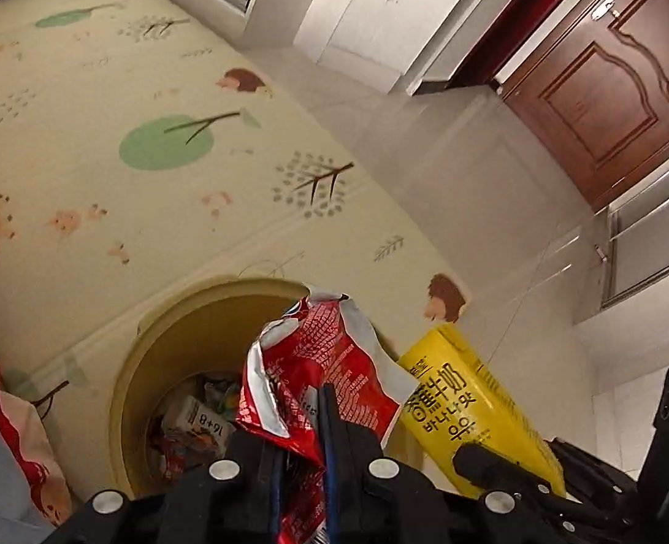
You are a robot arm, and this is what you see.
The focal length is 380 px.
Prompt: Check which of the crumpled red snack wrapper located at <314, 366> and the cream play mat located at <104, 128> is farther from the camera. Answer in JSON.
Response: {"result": "cream play mat"}

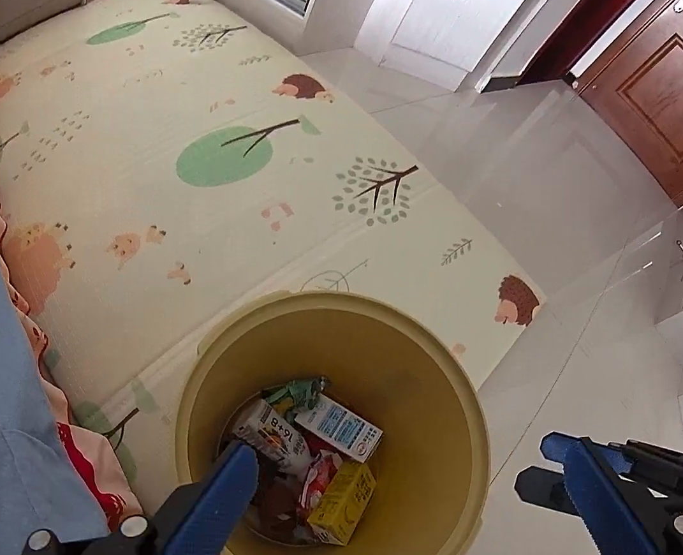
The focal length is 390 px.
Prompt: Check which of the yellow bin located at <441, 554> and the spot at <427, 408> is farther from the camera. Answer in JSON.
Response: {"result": "spot at <427, 408>"}

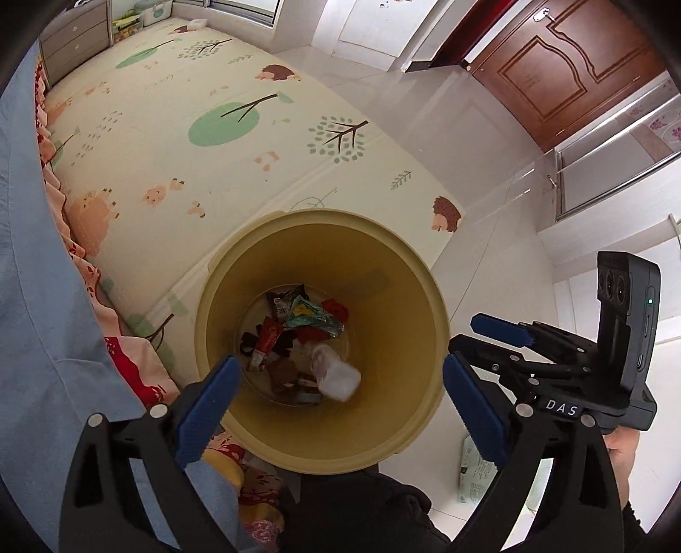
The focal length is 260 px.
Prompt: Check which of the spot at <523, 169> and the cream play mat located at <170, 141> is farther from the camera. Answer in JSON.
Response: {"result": "spot at <523, 169>"}

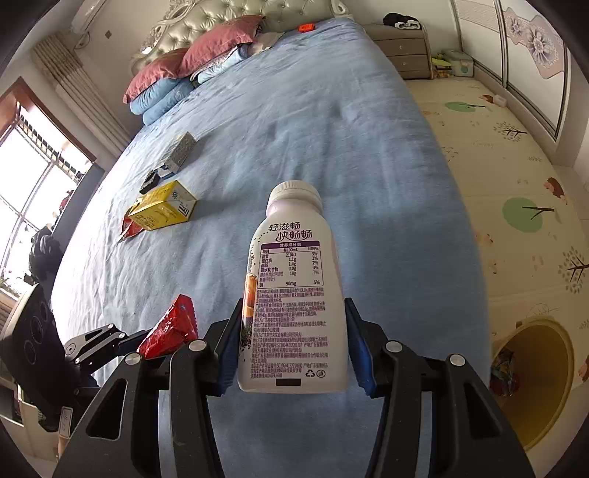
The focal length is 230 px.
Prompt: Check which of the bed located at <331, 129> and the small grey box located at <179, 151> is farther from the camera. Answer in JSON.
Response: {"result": "small grey box"}

